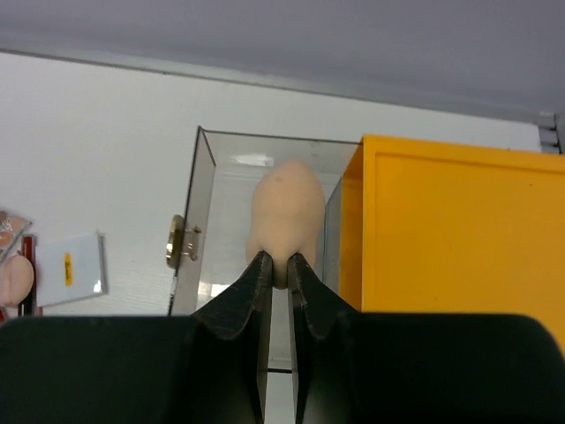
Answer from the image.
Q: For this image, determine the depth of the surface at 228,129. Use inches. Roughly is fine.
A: Somewhere near 20 in.
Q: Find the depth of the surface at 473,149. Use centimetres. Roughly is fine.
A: Approximately 25 cm.
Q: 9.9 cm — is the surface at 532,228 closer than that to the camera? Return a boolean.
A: False
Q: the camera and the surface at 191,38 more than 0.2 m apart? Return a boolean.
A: True
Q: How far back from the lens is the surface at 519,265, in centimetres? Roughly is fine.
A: It's 22 cm away.
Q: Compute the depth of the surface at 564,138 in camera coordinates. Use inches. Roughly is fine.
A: Approximately 21 in.
